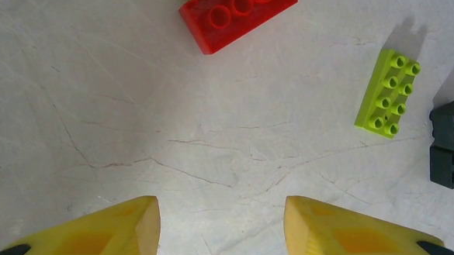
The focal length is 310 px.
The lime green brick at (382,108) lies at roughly 0.229 m from the camera.
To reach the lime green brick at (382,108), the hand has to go right.
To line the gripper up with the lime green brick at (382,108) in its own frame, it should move 0.123 m to the right and 0.035 m down.
